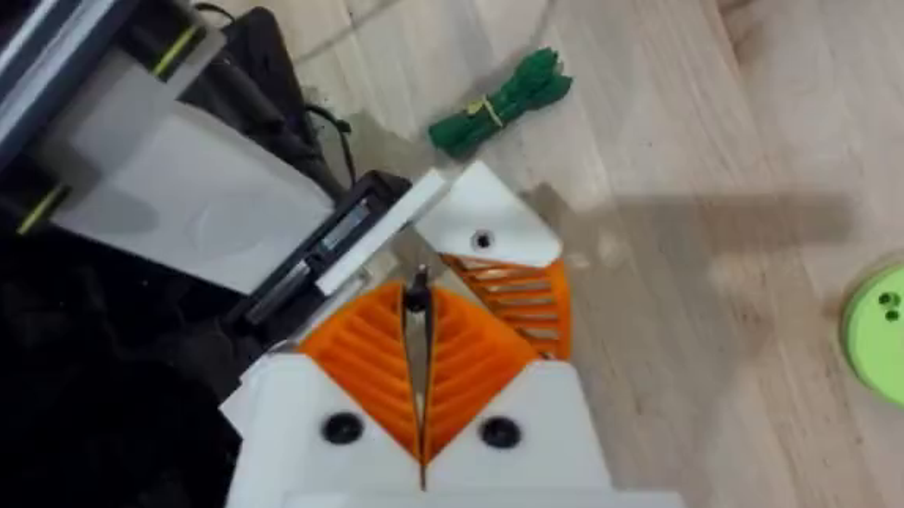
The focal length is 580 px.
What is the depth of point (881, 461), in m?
0.353
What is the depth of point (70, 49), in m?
0.147
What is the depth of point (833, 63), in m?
0.337
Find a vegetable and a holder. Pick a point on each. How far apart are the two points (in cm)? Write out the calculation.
Vegetable: at (500, 103), depth ~ 38.5 cm
Holder: at (487, 228), depth ~ 24.0 cm
Offset in the image plane ~ 10.0 cm
Depth offset = 38.5 - 24.0 = 14.5 cm
Straight-line distance = sqrt(offset in the image plane**2 + depth offset**2) = sqrt(10.0**2 + 14.5**2) = 17.6 cm
